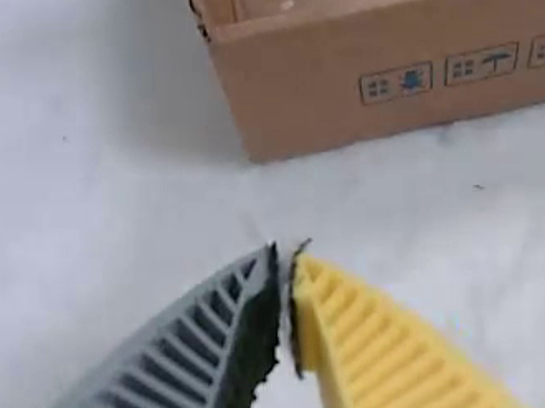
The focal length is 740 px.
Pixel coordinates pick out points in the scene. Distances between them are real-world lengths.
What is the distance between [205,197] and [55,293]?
4.7 cm

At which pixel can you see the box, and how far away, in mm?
(506, 60), 190 mm

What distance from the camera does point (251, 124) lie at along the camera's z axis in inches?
7.80

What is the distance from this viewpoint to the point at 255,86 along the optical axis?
185 millimetres

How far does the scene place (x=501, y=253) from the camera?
0.185 m

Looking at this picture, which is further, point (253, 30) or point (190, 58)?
point (190, 58)

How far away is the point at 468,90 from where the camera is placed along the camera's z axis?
0.198 meters

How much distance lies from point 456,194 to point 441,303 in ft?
0.102

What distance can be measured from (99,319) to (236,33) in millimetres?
83

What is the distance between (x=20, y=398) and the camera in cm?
19.4

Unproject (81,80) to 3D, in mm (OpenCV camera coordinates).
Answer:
(-63, -41, 251)

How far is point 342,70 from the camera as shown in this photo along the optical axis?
0.184 metres

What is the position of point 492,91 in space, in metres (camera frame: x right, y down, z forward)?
(0.061, -0.031, 0.200)

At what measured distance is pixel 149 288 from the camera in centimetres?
20.1

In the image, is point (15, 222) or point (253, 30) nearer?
point (253, 30)

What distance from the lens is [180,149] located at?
22.6 cm

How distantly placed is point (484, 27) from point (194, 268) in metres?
0.097
